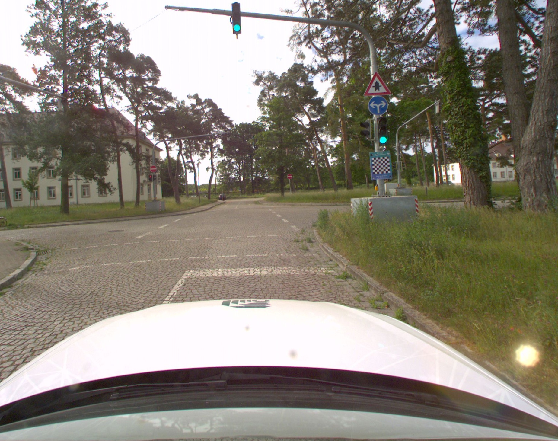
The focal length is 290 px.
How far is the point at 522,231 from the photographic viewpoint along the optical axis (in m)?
6.88

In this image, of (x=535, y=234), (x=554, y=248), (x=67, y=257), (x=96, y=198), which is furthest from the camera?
(x=96, y=198)

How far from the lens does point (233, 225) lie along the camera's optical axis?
43.9ft

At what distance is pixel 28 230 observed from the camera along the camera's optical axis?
15425 millimetres

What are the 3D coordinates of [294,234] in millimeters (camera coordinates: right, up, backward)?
(448, -445, -10335)

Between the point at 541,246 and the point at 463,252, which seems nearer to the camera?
the point at 463,252

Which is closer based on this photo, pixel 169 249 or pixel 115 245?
pixel 169 249

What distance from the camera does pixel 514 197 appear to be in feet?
32.1

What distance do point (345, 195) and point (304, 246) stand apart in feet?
74.1

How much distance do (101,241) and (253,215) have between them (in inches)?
380

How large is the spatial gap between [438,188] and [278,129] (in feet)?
67.0

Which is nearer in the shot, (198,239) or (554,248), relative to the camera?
(554,248)

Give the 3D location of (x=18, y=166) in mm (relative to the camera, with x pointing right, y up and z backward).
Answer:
(-44414, 8883, -43723)

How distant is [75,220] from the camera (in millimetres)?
19533

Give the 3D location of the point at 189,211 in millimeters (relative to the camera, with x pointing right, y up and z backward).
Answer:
(-8731, 890, -27167)

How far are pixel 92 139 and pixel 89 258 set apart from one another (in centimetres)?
1827

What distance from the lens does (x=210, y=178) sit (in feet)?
178

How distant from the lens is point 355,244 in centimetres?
694

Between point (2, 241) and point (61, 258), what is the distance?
23.2ft

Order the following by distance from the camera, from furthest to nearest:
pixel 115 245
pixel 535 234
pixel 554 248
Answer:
1. pixel 115 245
2. pixel 535 234
3. pixel 554 248

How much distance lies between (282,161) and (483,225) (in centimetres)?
2932

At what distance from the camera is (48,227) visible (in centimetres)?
1738

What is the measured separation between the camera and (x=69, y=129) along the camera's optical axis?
22406 mm
